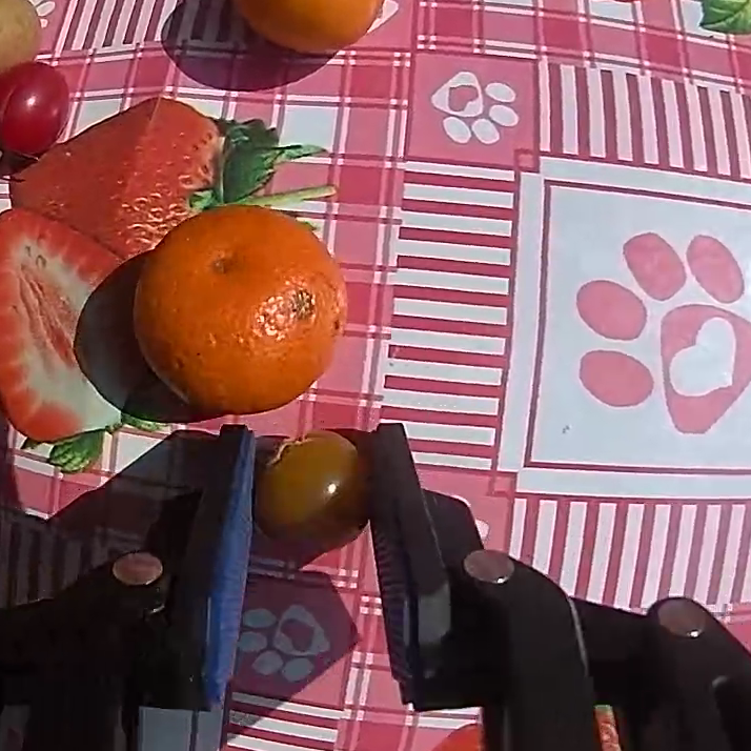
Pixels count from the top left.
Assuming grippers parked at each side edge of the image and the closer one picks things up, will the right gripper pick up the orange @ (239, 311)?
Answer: No
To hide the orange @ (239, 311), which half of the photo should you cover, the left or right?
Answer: Left
